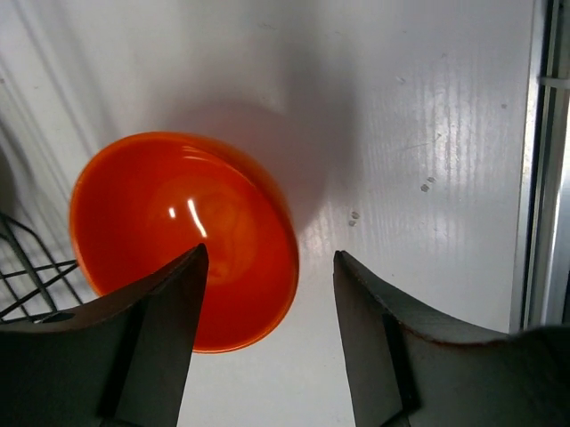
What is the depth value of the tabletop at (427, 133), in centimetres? 17.1
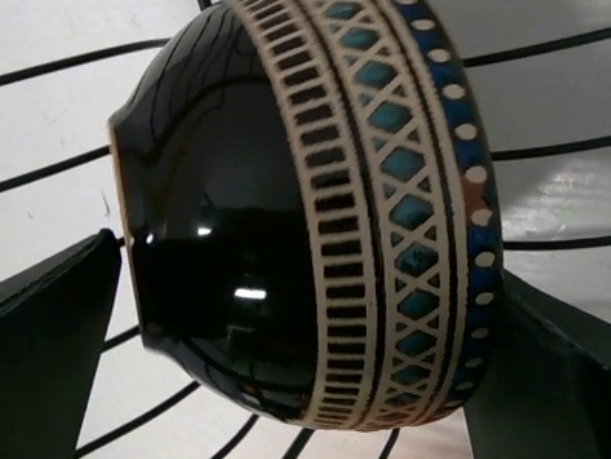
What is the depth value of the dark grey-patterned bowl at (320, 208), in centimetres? 9.7
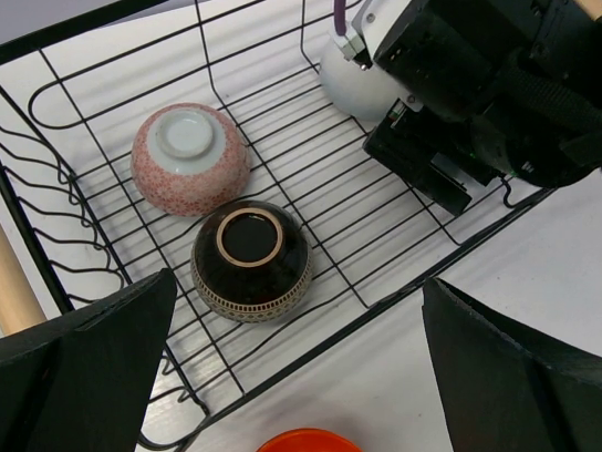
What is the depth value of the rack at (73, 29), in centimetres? 34.0
